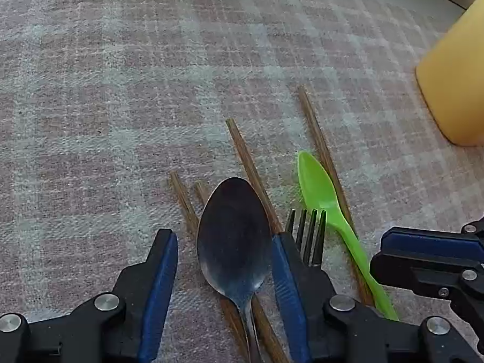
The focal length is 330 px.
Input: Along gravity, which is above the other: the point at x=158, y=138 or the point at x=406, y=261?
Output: the point at x=406, y=261
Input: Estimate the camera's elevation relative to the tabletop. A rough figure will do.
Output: approximately 0.14 m
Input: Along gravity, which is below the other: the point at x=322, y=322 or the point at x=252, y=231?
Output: the point at x=252, y=231
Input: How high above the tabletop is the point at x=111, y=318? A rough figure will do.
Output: approximately 0.06 m
